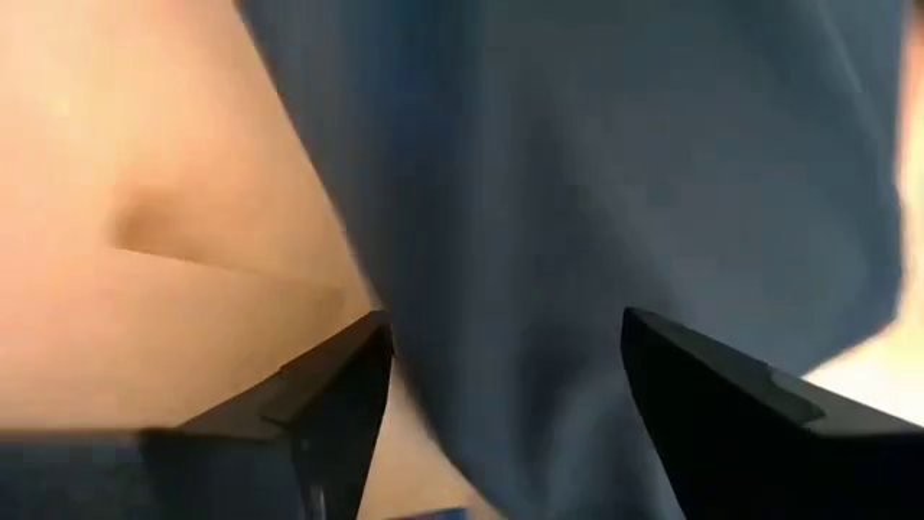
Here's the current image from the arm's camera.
To line the hand up with the cloth located at <579, 188>, how far left or right, and how far up or down (inches)? A rough figure will do. right by 1 inch; up by 1 inch
